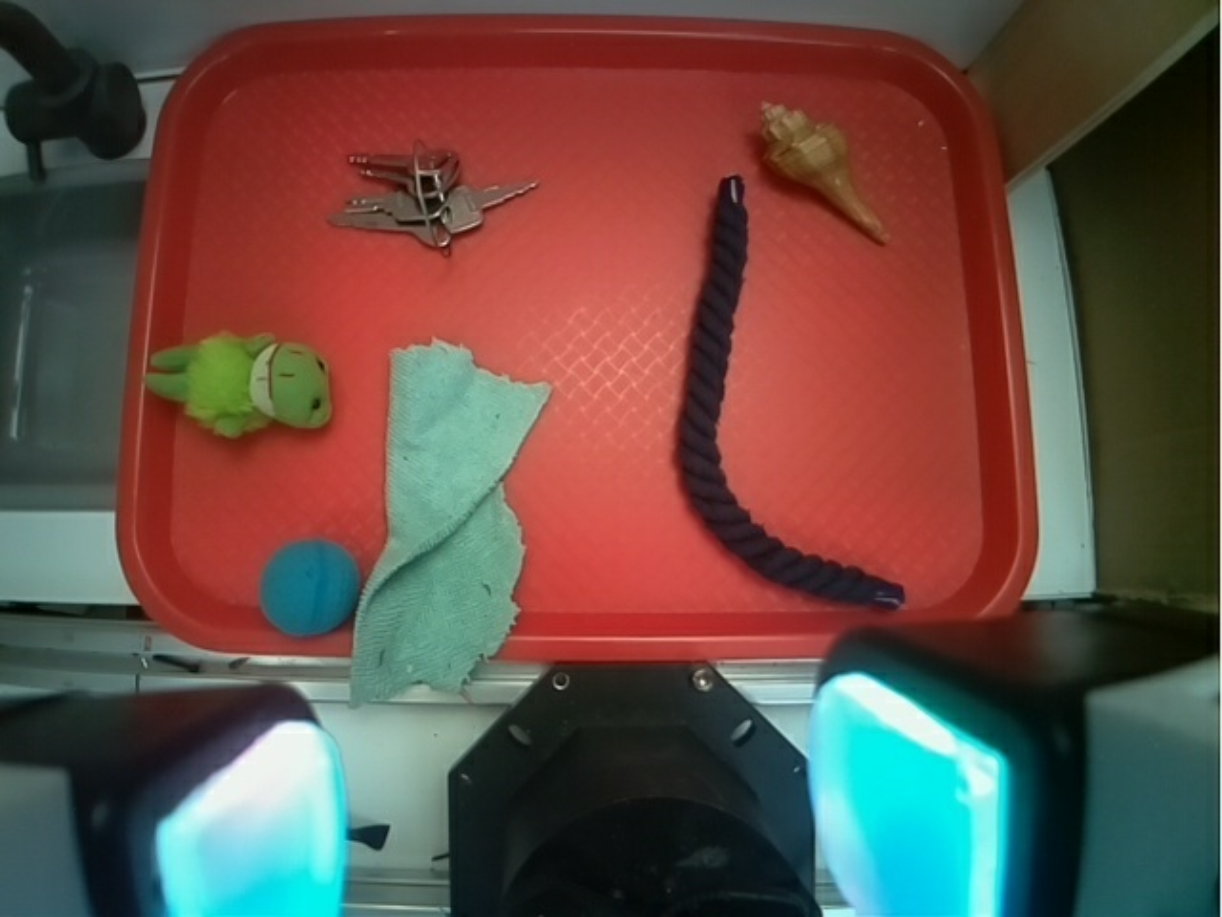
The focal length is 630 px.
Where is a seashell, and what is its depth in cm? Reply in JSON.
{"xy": [823, 169], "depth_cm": 27.3}
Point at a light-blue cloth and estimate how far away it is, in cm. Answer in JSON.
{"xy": [453, 518], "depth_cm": 26.3}
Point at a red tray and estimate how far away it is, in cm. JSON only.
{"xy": [611, 136], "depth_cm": 28.9}
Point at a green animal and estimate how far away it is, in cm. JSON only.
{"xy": [241, 383], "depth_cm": 25.2}
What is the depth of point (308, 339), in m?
0.283
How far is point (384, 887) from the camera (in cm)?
26.8
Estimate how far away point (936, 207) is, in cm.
28.6
